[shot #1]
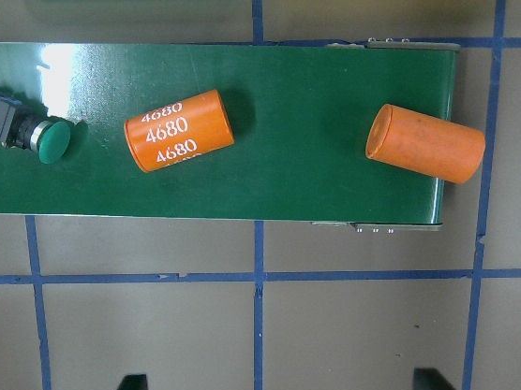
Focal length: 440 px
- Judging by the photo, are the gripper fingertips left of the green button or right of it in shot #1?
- Right.
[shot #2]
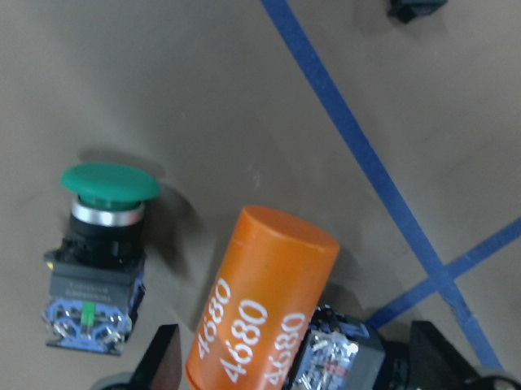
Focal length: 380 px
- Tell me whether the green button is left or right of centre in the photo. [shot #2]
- Left.
